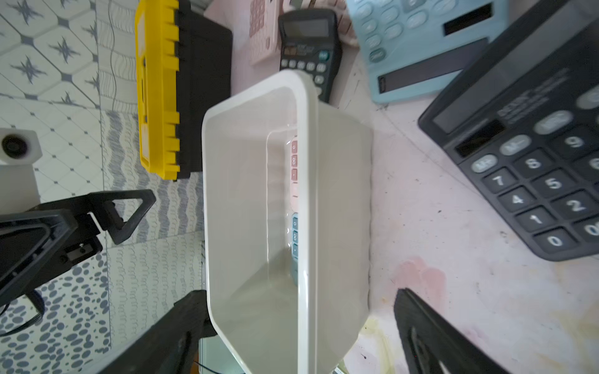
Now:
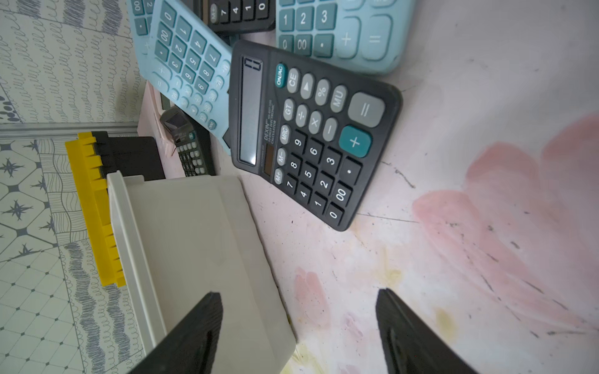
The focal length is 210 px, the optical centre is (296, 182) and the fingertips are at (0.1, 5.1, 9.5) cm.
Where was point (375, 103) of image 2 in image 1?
out of view
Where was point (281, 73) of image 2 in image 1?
out of view
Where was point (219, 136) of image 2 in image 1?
[374, 72]
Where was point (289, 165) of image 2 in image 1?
[520, 160]
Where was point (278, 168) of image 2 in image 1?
[493, 155]
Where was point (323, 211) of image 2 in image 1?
[543, 231]
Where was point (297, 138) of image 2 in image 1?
[577, 137]
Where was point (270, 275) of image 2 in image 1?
[366, 246]
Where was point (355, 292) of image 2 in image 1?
[502, 316]
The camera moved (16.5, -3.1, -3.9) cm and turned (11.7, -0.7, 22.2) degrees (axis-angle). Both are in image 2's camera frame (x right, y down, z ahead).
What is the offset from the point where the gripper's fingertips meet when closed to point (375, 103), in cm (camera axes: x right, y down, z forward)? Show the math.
In image 1: out of view, so can't triangulate
Depth by eye ≈ 13.3 cm
Right of the camera ≈ 5.0 cm
Down from the camera ≈ -4.7 cm
Offset = (right, down, depth) - fingertips = (5.0, -4.7, 13.3) - (0.1, 5.1, 9.5) = (4.9, -9.8, 3.8) cm
Would closing now pinch that exact spot? no
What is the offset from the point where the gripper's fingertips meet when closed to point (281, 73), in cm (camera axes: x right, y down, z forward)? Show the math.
In image 1: out of view, so can't triangulate
Depth by eye ≈ 17.0 cm
Right of the camera ≈ -1.2 cm
Down from the camera ≈ -8.3 cm
Offset = (right, down, depth) - fingertips = (-1.2, -8.3, 17.0) - (0.1, 5.1, 9.5) = (-1.3, -13.4, 7.5) cm
Would closing now pinch that exact spot? no
